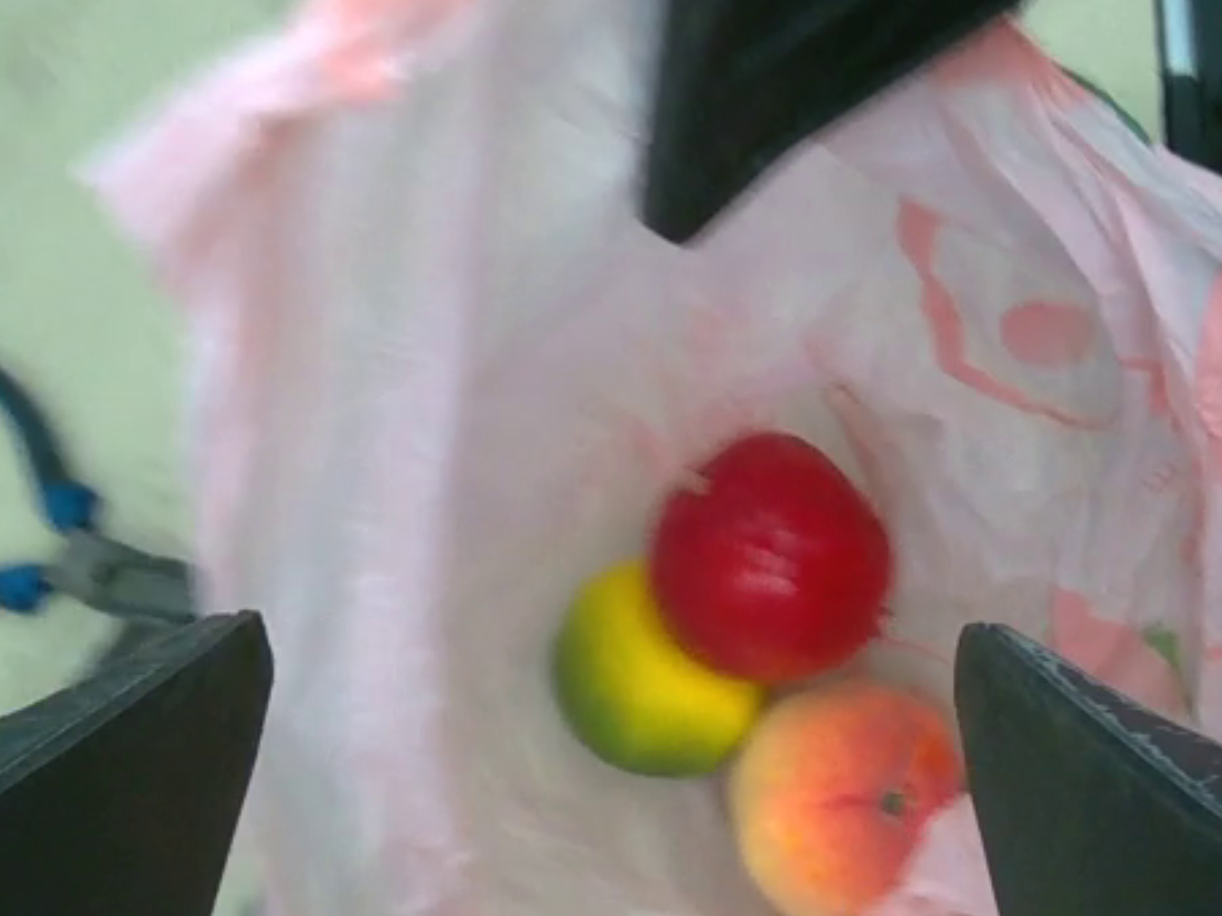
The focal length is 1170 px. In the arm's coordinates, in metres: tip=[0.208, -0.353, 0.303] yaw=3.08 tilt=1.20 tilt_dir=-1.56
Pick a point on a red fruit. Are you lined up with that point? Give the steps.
Red fruit: at (765, 535)
Going straight down, the gripper lands at: (763, 782)
Gap right in the image ≈ 0.007 m
Gap up in the image ≈ 0.062 m
Image right, in the arm's axes = (cos(yaw), sin(yaw)) = (cos(3.08), sin(3.08)) = (-0.998, 0.062)
Image up, in the arm's axes = (-sin(yaw), cos(yaw)) = (-0.062, -0.998)
Move = gap right × image right + gap up × image up = 0.007 × (-0.998, 0.062) + 0.062 × (-0.062, -0.998) = (-0.011, -0.061) m
New position = tip + move = (0.208, -0.353) + (-0.011, -0.061) = (0.197, -0.414) m
Length of the move = √((-0.011)² + (-0.061)²) = 0.062 m
Lined up (within 0.02 m)? 0.062 ≥ 0.02, so no
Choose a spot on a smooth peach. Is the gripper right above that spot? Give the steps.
Smooth peach: at (846, 773)
Going straight down, the gripper lands at: (763, 782)
Gap right in the image ≈ 0.025 m
Gap up in the image ≈ 0.003 m
Image right, in the arm's axes = (cos(yaw), sin(yaw)) = (cos(3.08), sin(3.08)) = (-0.998, 0.062)
Image up, in the arm's axes = (-sin(yaw), cos(yaw)) = (-0.062, -0.998)
Move = gap right × image right + gap up × image up = 0.025 × (-0.998, 0.062) + 0.003 × (-0.062, -0.998) = (-0.025, -0.001) m
New position = tip + move = (0.208, -0.353) + (-0.025, -0.001) = (0.183, -0.354) m
Length of the move = √((-0.025)² + (-0.001)²) = 0.025 m
Lined up (within 0.02 m)? 0.025 ≥ 0.02, so no
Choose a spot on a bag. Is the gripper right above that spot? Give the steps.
Bag: at (1188, 345)
Going straight down, the gripper lands at: (763, 782)
Gap right in the image ≈ 0.095 m
Gap up in the image ≈ 0.066 m
Image right, in the arm's axes = (cos(yaw), sin(yaw)) = (cos(3.08), sin(3.08)) = (-0.998, 0.062)
Image up, in the arm's axes = (-sin(yaw), cos(yaw)) = (-0.062, -0.998)
Move = gap right × image right + gap up × image up = 0.095 × (-0.998, 0.062) + 0.066 × (-0.062, -0.998) = (-0.099, -0.060) m
New position = tip + move = (0.208, -0.353) + (-0.099, -0.060) = (0.109, -0.413) m
Length of the move = √((-0.099)² + (-0.060)²) = 0.116 m
Lined up (within 0.02 m)? 0.116 ≥ 0.02, so no
